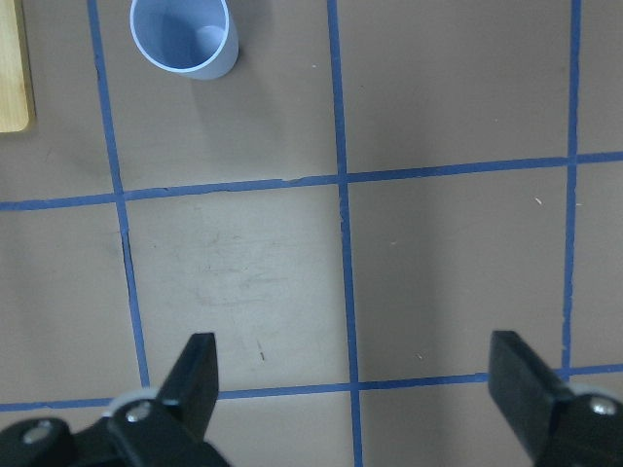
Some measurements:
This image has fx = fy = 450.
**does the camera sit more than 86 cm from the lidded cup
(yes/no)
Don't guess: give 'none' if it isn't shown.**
none

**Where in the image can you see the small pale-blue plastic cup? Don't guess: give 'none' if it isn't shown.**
(185,36)

